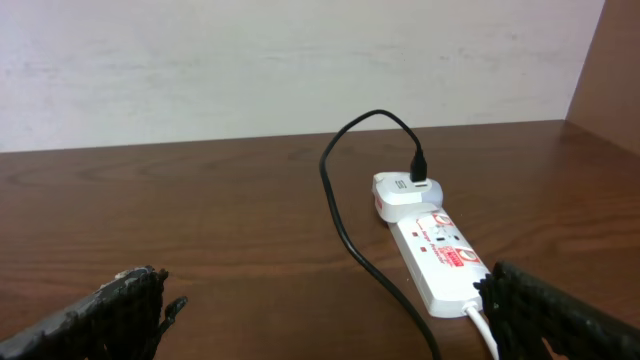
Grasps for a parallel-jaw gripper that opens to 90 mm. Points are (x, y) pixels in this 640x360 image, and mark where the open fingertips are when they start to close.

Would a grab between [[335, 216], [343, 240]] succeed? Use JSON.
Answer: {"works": false, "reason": "too_narrow"}

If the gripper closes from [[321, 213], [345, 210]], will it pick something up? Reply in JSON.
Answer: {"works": true}

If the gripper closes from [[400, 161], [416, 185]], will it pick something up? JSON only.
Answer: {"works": true}

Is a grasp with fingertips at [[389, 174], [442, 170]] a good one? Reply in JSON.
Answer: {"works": false, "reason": "off_balance"}

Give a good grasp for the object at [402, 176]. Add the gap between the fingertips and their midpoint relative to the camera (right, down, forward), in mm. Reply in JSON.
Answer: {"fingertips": [[389, 237], [460, 222]], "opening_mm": 84, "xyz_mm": [115, 55, 344]}

